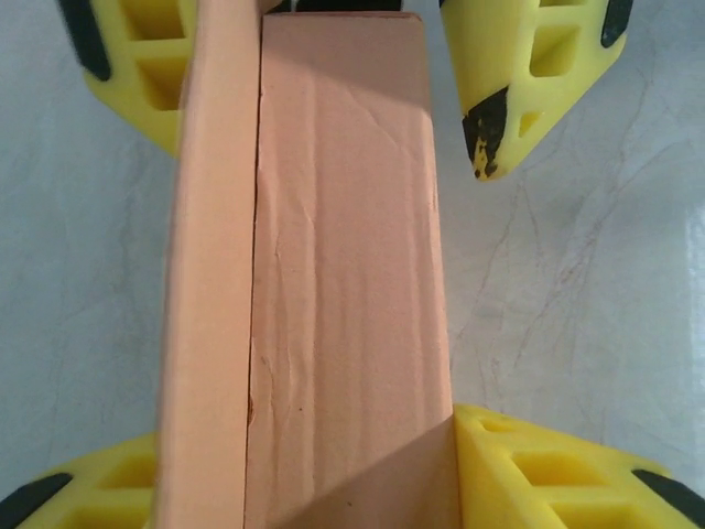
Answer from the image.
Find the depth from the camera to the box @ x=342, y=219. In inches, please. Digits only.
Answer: 3
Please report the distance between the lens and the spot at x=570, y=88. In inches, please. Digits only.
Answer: 4
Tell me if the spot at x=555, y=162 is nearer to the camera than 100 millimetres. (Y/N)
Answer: N
